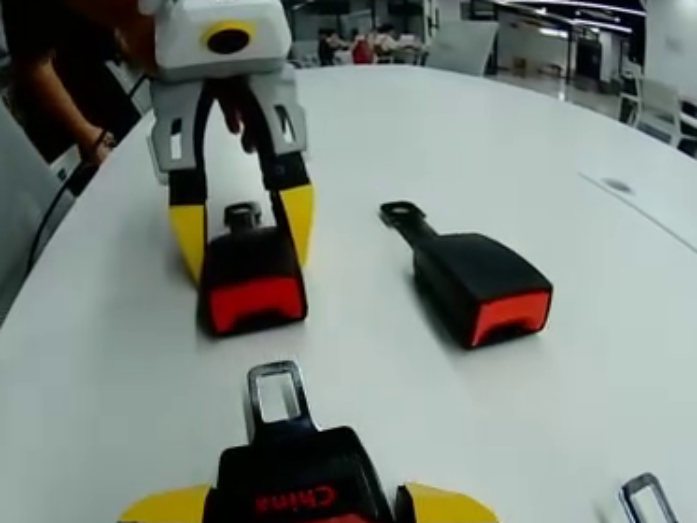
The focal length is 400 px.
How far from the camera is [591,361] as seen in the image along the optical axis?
0.17 meters

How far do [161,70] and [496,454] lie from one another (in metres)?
0.24

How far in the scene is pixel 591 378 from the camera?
16.3cm

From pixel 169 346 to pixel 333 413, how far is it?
3.68 inches

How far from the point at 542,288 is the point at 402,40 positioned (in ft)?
18.61

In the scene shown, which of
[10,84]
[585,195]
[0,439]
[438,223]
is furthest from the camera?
[10,84]

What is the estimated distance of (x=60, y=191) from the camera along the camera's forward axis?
0.37 metres

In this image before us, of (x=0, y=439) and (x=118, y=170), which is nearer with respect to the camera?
(x=0, y=439)

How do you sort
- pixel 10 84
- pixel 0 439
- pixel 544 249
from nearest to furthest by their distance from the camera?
pixel 0 439 → pixel 544 249 → pixel 10 84

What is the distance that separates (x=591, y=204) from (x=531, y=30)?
269.32 inches

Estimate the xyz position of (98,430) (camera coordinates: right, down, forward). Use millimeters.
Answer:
(-109, 72, 136)

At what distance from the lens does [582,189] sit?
1.264 feet

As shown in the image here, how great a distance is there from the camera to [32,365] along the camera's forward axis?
0.17 m

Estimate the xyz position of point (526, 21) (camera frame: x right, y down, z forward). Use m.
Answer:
(3.063, -4.069, 5.236)

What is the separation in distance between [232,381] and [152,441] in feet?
0.15

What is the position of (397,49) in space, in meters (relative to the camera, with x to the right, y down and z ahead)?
(0.727, -2.844, 4.745)

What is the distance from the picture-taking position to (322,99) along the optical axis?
0.82 m

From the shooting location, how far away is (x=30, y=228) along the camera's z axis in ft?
1.03

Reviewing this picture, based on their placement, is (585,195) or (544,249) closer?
(544,249)

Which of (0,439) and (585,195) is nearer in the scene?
(0,439)

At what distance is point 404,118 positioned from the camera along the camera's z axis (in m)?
0.63

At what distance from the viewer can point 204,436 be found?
0.14m

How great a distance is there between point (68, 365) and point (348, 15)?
7421 millimetres
